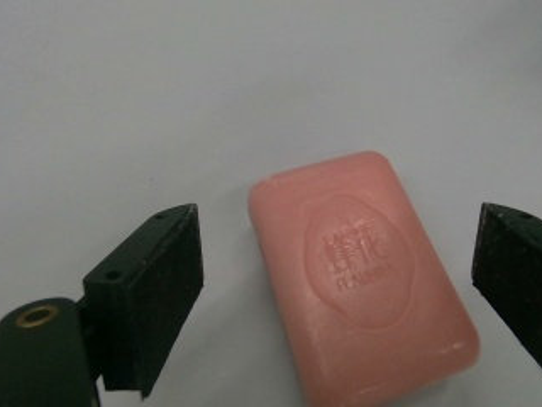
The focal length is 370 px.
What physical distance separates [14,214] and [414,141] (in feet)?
0.561

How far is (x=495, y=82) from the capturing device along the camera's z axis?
0.176 m

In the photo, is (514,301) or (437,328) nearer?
(514,301)

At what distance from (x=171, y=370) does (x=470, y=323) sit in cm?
9.6

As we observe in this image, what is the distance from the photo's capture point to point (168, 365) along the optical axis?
0.126m

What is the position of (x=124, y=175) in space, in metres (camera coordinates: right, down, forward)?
(-0.062, -0.012, 0.162)

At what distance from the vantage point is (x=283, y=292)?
0.110 metres

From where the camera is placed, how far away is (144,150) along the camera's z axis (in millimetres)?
167

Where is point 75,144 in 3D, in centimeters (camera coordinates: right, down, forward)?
(-8.6, -2.6, 17.0)

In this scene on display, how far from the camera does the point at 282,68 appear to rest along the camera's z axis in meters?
0.186

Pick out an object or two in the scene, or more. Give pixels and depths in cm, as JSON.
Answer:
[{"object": "pink soap bar", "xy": [365, 275], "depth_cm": 10.9}]

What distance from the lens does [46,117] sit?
17.8 centimetres

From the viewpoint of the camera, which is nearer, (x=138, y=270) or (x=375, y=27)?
(x=138, y=270)

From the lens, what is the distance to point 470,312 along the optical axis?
0.420 feet

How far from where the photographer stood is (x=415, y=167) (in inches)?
6.15

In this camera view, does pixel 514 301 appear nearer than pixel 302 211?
Yes

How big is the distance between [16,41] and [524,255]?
24.5 centimetres

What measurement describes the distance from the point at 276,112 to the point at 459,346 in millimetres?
122
